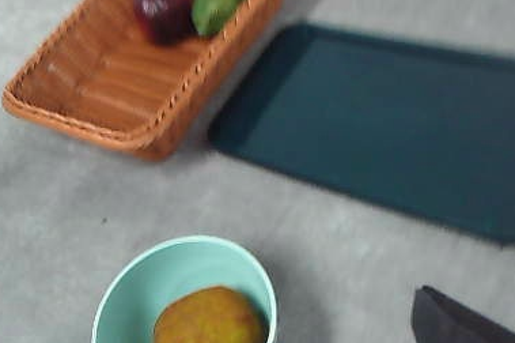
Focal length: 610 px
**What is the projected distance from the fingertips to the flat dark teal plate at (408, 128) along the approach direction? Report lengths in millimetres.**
343 mm

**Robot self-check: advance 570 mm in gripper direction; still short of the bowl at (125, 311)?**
no

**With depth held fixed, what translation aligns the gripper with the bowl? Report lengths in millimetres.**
left 42 mm; down 169 mm

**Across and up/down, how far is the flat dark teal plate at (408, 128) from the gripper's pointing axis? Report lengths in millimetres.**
right 169 mm; down 76 mm

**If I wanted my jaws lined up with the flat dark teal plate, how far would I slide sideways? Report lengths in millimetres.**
right 169 mm

